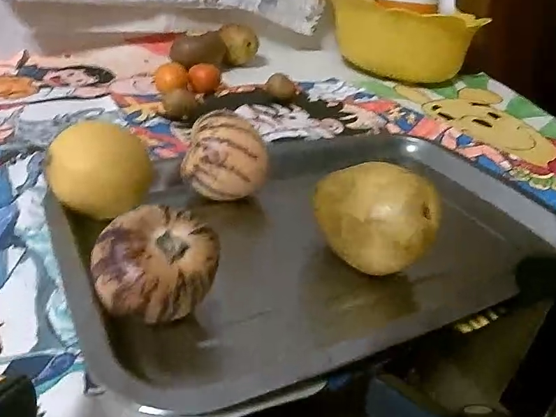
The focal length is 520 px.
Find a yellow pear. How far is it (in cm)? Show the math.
Position in the image: (376, 216)
Edges: (361, 162), (400, 273)
Size in the image = sqrt((400 - 361)^2 + (273 - 162)^2) = 118 px
Real size: about 5.7 cm
Distance from the camera = focal length * real size / size in the image = 520 * 5.7 / 118 = 25.1 cm
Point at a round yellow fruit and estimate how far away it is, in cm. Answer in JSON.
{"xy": [99, 178], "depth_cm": 26.9}
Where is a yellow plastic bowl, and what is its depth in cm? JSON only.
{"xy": [403, 38], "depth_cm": 53.2}
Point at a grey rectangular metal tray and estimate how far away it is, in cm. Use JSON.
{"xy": [267, 314], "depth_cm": 23.3}
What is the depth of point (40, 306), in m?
0.233
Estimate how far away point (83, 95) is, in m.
0.487
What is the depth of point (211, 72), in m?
0.494
